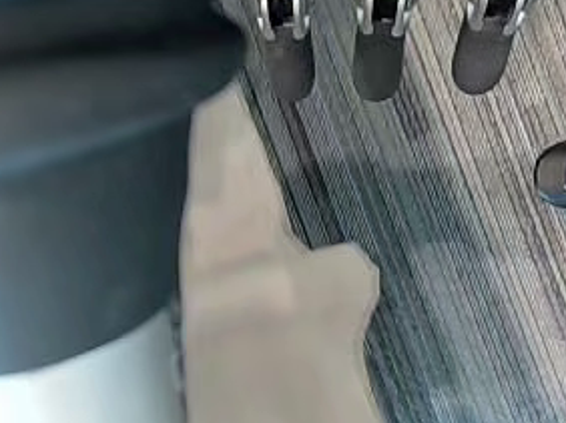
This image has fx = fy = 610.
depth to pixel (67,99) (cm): 5.1
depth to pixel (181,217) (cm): 7.2
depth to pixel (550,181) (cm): 52.2
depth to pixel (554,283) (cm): 54.5
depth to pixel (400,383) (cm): 59.6
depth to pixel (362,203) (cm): 59.1
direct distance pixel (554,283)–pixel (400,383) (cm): 18.0
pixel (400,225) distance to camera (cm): 58.2
